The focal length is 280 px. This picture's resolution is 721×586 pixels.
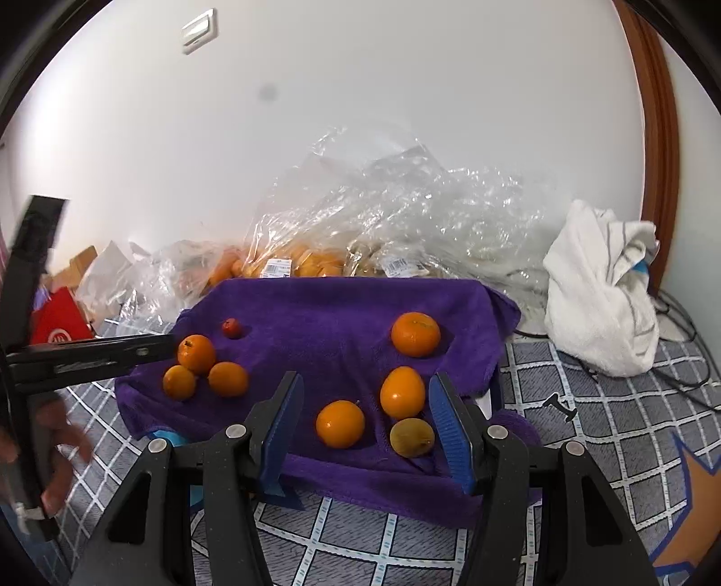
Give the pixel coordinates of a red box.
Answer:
[56,325]

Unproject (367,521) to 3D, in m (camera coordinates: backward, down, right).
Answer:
(-0.130, 0.128, 0.001)

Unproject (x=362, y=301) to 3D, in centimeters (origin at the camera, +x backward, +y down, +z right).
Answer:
(-29.7, -0.7, -0.4)

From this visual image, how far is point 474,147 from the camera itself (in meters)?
0.333

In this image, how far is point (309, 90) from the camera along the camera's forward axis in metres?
0.324

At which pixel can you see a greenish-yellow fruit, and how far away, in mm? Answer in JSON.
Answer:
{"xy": [411, 436], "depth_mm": 153}

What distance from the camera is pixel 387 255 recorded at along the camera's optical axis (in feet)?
1.087

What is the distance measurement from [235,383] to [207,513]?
19.2 centimetres

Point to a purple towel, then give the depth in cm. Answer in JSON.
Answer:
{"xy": [342, 310], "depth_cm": 30.2}

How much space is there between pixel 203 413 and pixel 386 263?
25.5cm

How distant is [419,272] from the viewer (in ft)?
1.026

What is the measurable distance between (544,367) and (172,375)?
33.1 cm

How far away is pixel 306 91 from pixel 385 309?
355mm

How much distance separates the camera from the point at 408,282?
28.3cm

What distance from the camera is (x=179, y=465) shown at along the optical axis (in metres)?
0.058

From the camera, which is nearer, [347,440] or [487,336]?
[347,440]

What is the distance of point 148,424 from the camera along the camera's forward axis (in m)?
0.182

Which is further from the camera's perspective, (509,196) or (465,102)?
(465,102)

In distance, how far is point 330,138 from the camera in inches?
14.33

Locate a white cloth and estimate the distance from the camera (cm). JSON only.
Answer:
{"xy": [599, 288], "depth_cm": 17.1}

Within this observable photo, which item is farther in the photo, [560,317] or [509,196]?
[509,196]
